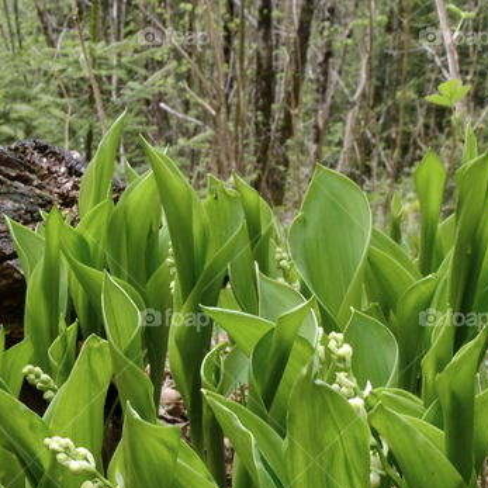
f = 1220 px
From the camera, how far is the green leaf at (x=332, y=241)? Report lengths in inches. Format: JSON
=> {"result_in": 29.6}
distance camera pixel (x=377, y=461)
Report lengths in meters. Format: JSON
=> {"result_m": 0.534}
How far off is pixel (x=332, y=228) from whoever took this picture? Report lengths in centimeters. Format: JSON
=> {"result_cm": 75.2}
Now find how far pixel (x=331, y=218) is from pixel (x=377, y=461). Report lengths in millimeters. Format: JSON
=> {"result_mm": 253}
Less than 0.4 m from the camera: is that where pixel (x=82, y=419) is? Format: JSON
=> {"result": false}
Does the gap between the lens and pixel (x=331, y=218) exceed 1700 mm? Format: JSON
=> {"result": false}
